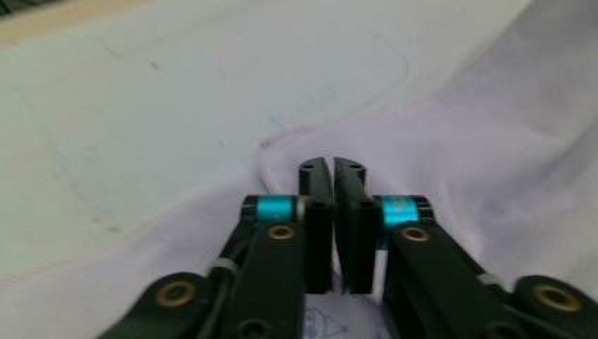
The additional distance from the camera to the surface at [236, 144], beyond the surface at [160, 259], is 46 millimeters.
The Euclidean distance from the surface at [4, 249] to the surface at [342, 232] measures 191 millimeters.
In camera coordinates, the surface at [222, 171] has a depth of 204 millimeters.
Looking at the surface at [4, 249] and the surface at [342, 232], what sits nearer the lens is the surface at [342, 232].
